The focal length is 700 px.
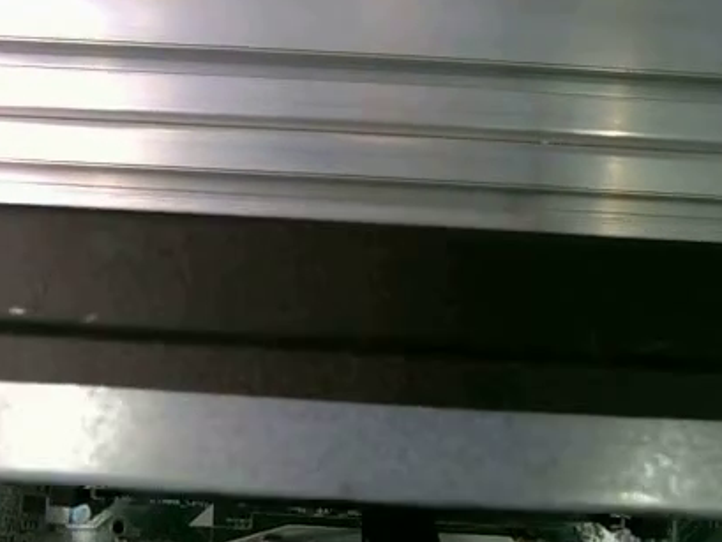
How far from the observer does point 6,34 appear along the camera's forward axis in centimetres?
22.5

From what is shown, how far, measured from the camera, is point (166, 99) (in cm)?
22.7

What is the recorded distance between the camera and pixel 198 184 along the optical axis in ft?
0.749

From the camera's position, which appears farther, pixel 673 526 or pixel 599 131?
pixel 599 131

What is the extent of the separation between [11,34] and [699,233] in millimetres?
234

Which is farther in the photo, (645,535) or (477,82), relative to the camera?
(477,82)

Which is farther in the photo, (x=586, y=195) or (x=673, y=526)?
(x=586, y=195)

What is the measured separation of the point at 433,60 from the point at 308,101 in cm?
4.3

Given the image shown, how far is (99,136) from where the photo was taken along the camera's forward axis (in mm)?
228

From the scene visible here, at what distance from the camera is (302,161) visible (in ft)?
0.749

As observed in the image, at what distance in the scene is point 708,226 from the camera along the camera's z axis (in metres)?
0.229

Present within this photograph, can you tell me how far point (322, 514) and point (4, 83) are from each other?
0.557 ft

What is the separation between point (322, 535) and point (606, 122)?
0.155 m

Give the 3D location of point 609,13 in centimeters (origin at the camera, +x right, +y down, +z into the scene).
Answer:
(8.1, -8.4, 22.7)

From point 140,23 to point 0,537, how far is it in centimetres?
16.0

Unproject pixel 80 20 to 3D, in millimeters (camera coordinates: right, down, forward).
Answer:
(-91, -82, 226)

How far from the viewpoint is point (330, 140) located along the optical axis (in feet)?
0.750

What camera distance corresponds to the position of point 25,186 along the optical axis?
0.746 feet

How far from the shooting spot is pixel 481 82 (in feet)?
0.745

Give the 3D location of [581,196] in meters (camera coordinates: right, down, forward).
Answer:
(0.072, -0.024, 0.228)

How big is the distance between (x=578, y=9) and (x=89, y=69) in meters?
0.161
